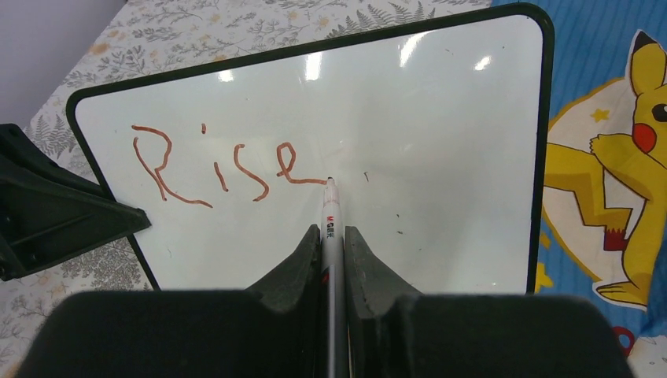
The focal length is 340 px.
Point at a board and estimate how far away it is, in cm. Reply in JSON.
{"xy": [401, 109], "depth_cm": 19.8}
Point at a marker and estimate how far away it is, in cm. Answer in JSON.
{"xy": [334, 328], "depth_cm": 9.4}
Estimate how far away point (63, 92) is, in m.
0.544
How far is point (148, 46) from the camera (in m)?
0.557
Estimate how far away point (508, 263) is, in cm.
24.0
